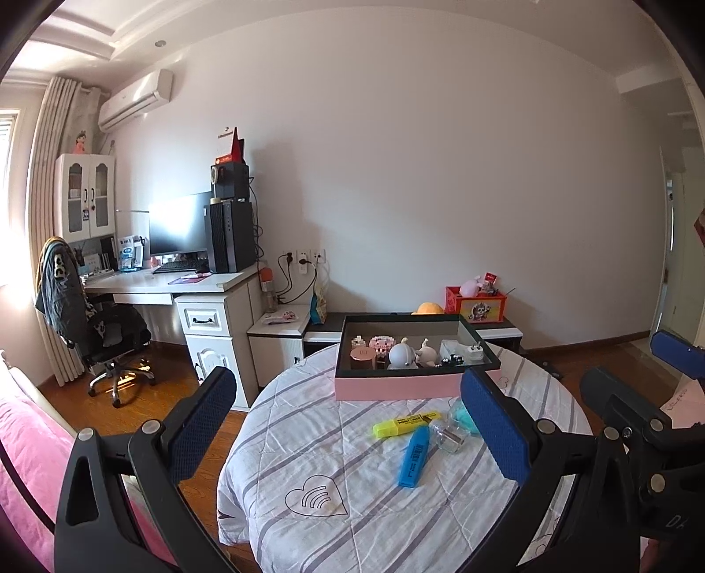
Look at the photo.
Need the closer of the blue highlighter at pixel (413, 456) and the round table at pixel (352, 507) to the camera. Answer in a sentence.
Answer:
That would be the round table.
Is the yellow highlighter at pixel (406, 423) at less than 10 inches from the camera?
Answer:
no
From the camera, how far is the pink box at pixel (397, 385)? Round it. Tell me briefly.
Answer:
Around 16 inches.
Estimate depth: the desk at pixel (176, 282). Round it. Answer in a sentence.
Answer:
That's 47 inches.
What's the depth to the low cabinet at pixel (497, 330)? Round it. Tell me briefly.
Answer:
Estimated at 51 inches.
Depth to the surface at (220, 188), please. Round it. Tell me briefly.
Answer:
Depth: 49 inches.
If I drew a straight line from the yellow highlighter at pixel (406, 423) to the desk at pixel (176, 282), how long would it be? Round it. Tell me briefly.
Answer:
About 51 inches, straight-line.
